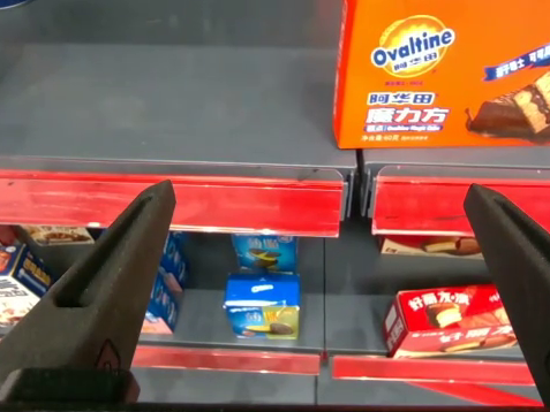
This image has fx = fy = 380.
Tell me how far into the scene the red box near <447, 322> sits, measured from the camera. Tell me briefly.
Along the camera's viewing axis, the red box near <447, 322> is 18.7 inches out.
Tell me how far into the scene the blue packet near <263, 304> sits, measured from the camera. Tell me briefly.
Along the camera's viewing axis, the blue packet near <263, 304> is 19.4 inches out.
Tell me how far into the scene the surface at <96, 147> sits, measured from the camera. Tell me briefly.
Along the camera's viewing axis, the surface at <96, 147> is 10.5 inches out.
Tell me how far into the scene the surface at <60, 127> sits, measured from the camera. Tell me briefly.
Along the camera's viewing axis, the surface at <60, 127> is 11.1 inches out.
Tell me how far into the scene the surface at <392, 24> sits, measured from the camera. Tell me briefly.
Along the camera's viewing axis, the surface at <392, 24> is 7.1 inches out.
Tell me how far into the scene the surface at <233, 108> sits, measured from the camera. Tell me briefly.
Along the camera's viewing axis, the surface at <233, 108> is 11.2 inches out.
